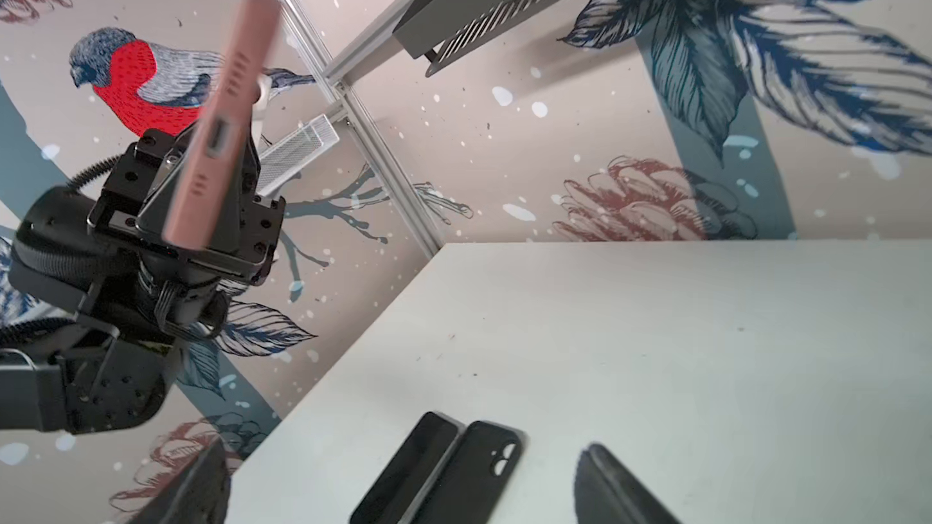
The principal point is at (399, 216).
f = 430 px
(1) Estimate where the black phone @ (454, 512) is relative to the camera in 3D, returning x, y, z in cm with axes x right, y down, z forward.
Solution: (4.9, 26.7, 41.9)
